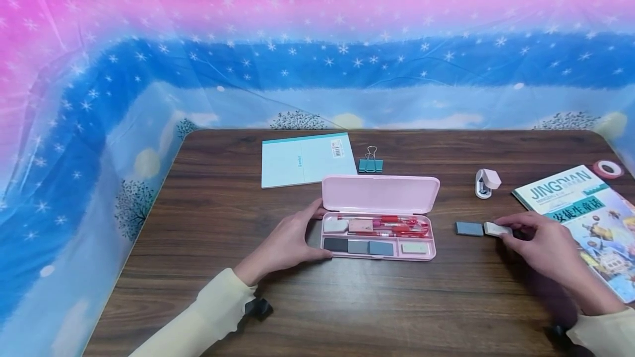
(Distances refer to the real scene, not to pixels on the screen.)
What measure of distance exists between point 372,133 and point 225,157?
359 mm

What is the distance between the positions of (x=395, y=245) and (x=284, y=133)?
15.36 inches

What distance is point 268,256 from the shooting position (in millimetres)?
362

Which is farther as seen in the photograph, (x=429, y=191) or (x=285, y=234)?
(x=429, y=191)

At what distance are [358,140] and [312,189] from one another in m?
0.182

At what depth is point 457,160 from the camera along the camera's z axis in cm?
55.9

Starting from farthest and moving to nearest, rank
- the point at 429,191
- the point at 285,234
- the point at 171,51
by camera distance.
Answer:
the point at 171,51
the point at 429,191
the point at 285,234

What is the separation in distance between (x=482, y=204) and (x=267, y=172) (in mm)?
455

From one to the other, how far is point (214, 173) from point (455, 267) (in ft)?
1.722

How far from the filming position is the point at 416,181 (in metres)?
0.422

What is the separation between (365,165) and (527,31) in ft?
1.250

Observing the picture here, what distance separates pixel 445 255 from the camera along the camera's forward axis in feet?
1.464

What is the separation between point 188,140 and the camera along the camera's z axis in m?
0.632

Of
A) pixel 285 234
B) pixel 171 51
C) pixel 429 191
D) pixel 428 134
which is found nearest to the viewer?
pixel 285 234

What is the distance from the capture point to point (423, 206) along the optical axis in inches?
18.26

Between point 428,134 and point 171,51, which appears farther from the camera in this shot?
point 428,134

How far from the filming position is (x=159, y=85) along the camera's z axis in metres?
0.577

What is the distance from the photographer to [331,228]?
1.540 ft

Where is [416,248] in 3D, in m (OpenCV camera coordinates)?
(0.169, 0.136, 0.444)

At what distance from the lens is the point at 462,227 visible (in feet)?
1.521

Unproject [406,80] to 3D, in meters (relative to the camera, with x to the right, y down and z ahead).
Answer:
(0.175, -0.229, 0.513)

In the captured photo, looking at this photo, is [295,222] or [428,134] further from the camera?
[428,134]

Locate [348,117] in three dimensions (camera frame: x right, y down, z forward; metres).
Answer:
(0.064, -0.168, 0.598)
